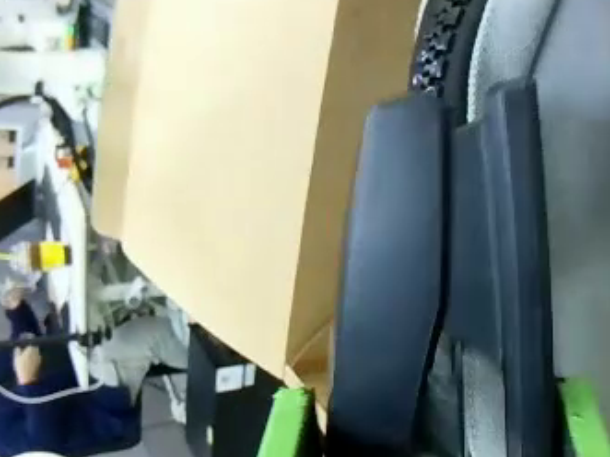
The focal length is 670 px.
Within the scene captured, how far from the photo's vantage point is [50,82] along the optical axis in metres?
1.731

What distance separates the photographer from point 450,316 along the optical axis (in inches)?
4.87

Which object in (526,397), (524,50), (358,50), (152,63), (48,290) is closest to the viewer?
(526,397)

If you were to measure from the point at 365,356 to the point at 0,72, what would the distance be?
1811mm

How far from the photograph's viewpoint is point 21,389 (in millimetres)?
1959

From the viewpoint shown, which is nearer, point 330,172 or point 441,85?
point 441,85

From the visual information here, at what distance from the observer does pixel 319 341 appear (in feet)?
1.047

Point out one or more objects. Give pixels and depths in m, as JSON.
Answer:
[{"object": "black stapler", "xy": [437, 351], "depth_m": 0.125}]

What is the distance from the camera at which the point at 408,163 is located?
0.123m

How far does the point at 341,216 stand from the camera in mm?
299

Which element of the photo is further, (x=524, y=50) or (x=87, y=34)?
(x=87, y=34)

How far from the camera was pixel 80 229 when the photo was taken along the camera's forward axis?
6.067ft

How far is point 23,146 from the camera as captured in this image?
8.184 feet

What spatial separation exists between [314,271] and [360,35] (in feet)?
0.350

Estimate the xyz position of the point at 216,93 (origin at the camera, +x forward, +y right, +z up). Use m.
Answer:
(0.334, -0.045, 0.068)

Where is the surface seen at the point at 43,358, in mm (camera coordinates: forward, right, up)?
(2007, -838, -400)

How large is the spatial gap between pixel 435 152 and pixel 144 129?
30.7cm

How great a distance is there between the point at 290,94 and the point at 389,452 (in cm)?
19.0
